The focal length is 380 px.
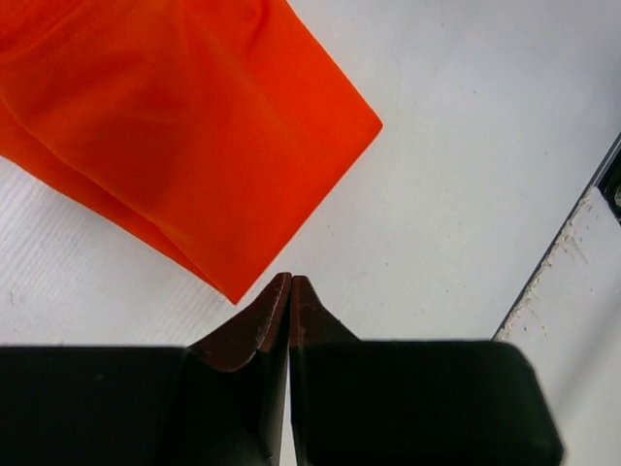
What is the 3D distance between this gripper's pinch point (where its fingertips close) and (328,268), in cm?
18.2

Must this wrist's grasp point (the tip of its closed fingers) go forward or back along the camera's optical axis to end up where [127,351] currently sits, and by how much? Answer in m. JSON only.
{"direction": "back", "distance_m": 0.115}

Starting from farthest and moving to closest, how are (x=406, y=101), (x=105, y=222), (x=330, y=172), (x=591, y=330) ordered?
1. (x=591, y=330)
2. (x=406, y=101)
3. (x=330, y=172)
4. (x=105, y=222)

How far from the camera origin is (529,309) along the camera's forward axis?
464 millimetres

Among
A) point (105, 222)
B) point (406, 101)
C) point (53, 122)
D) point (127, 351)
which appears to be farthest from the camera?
point (406, 101)

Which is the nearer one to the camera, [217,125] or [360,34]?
[217,125]

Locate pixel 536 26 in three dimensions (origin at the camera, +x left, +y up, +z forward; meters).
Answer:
(-0.229, 0.211, 0.374)

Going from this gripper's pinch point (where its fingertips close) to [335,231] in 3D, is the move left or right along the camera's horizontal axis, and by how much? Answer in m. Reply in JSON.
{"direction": "right", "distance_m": 0.030}

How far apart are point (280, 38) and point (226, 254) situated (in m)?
0.157

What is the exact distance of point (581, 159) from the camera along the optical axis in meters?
0.448

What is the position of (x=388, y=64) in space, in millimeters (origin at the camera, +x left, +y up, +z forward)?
(-68, 144, 313)

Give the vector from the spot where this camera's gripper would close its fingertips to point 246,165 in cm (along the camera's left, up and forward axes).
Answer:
(3.6, 6.9, 11.8)

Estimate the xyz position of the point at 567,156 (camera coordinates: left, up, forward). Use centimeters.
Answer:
(-30.2, 9.5, 43.5)

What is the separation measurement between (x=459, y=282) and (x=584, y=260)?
223 millimetres

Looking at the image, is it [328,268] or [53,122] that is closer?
[53,122]

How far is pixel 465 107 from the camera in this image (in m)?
0.357

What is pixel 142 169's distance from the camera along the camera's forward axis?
238 mm

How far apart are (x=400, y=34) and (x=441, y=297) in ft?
0.831

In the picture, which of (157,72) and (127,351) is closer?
(127,351)

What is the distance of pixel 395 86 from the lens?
1.050ft

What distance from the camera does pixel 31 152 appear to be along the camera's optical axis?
0.218 metres

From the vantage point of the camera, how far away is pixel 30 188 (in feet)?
0.744

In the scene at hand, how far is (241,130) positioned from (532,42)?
1.044ft

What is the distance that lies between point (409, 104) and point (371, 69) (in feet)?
0.160

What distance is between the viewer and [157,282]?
0.887 feet

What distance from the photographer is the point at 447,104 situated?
34.7 cm

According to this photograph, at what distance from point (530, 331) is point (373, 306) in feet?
0.830
